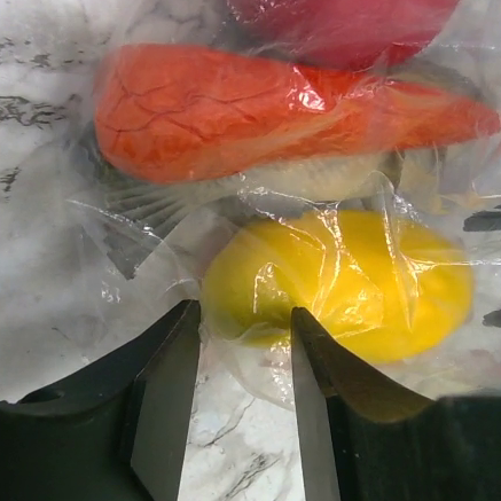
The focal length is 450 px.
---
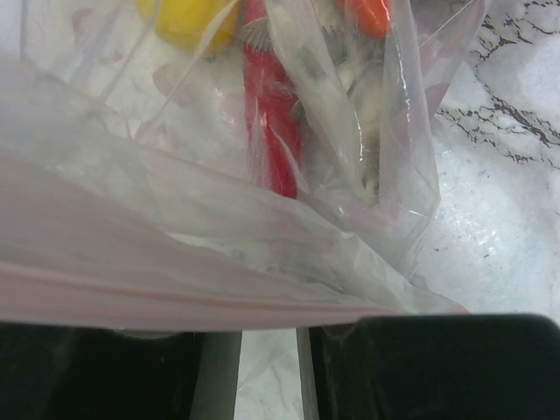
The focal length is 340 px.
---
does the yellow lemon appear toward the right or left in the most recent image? Left
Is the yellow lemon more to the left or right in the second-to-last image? Right
